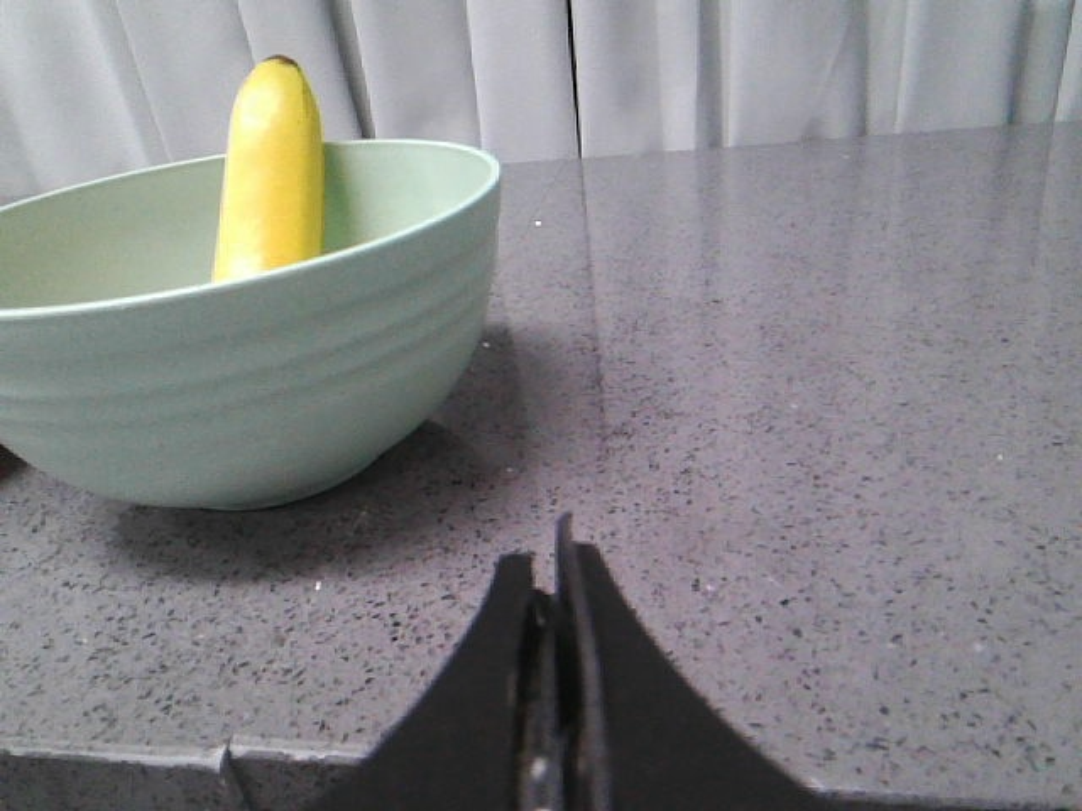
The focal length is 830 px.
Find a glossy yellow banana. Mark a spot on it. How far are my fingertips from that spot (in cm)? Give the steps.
Where the fingertips would meet: pixel (557, 614), depth: about 11.7 cm
Glossy yellow banana: pixel (273, 185), depth: about 33.5 cm
Ahead = object depth - fingertip depth = 33.5 - 11.7 = 21.8 cm
Right of the fingertips: about -10.8 cm
Down from the fingertips: about -11.3 cm
Distance = sqrt(ahead^2 + right^2 + down^2) = sqrt(21.8^2 + (-10.8)^2 + (-11.3)^2) = 26.8 cm
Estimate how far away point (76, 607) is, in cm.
25.5
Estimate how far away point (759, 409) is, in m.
0.317
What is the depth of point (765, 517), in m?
0.258
